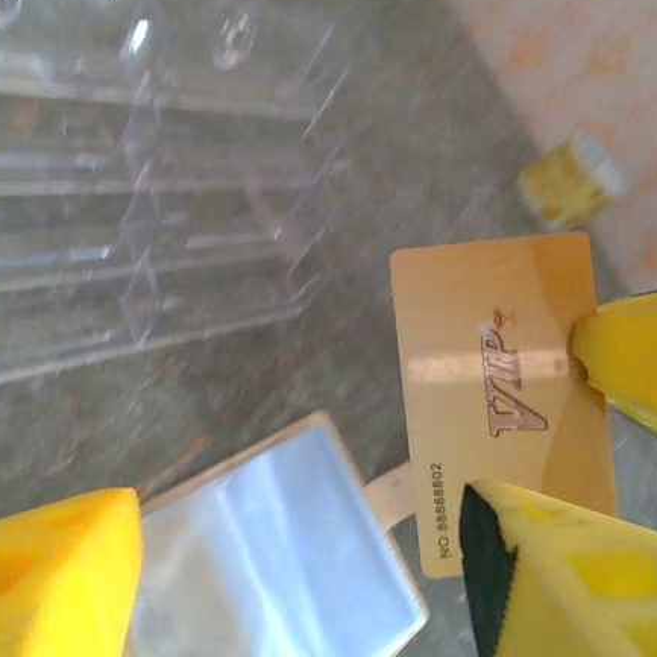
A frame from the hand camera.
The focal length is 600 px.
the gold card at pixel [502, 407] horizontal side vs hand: Right.
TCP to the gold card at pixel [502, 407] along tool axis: 6 centimeters.
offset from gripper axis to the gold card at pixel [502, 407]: 5 centimeters to the right, then 2 centimeters down.
